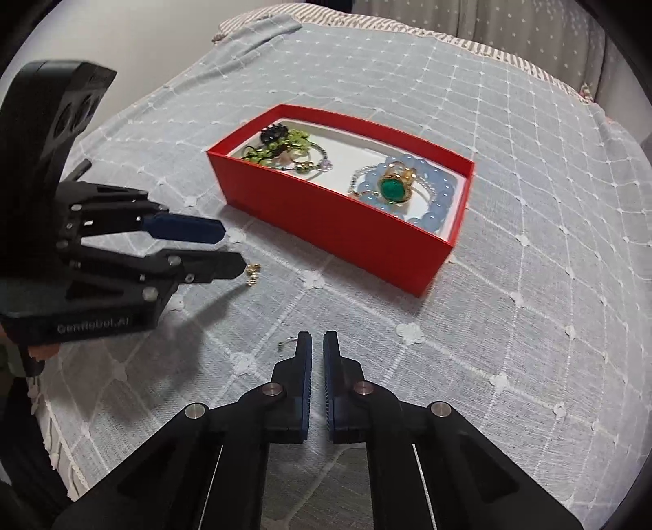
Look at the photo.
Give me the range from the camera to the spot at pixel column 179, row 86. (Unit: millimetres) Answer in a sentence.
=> The distance from the camera to the spot at pixel column 179, row 86 is 469 mm.
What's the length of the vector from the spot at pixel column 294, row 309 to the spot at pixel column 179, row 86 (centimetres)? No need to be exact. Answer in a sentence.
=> The distance of the spot at pixel column 294, row 309 from the spot at pixel column 179, row 86 is about 74 cm.
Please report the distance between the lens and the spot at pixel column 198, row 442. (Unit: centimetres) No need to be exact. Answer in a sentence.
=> Relative to the camera, the spot at pixel column 198, row 442 sits at a depth of 5 cm.
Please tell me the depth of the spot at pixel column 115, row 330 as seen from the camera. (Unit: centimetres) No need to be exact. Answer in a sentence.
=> From the lens, the spot at pixel column 115, row 330 is about 8 cm away.
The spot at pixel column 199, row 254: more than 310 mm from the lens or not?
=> no
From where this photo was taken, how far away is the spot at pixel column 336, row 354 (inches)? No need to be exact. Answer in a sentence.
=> Relative to the camera, the spot at pixel column 336, row 354 sits at a depth of 4 in.
